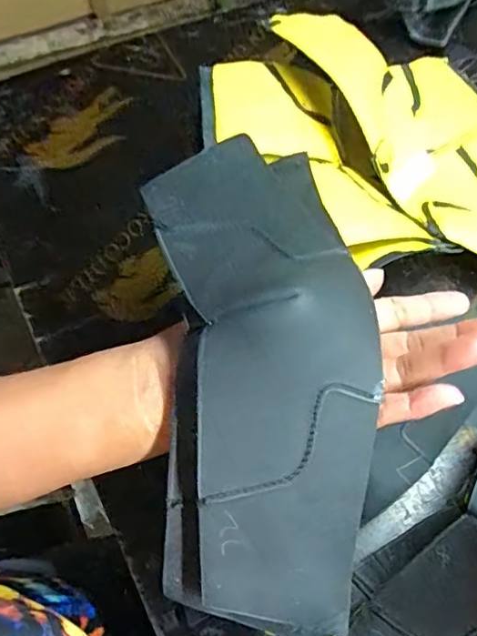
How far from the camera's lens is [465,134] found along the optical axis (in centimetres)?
50.9

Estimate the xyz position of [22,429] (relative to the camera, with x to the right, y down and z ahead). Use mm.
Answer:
(-103, 59, 260)

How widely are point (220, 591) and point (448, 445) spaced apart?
21.7 cm

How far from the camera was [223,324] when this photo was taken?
23.0cm

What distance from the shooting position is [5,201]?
0.517m

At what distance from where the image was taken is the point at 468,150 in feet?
1.632

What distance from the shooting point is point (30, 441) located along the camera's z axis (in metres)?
0.259

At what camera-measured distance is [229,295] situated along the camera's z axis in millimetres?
238

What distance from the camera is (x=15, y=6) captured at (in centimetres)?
97.4

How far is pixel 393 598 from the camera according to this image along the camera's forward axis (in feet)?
0.952

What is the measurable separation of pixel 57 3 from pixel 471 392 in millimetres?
921

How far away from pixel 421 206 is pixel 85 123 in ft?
1.019

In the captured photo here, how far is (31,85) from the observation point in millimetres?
558

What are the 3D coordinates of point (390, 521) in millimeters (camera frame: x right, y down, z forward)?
(109, 149, 348)

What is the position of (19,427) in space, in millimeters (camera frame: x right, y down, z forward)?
(-104, 58, 261)
